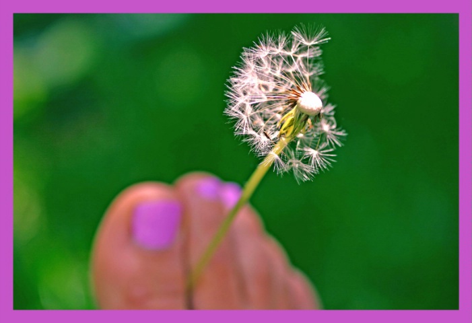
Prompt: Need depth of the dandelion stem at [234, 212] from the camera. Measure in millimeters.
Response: 238 millimeters.

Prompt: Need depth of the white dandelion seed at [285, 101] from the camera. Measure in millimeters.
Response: 227 millimeters.

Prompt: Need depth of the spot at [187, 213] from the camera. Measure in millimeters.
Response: 302 millimeters.

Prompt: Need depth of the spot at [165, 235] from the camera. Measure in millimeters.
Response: 288 millimeters.

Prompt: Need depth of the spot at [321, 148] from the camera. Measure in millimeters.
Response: 231 millimeters.

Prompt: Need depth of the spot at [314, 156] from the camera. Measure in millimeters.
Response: 227 millimeters.

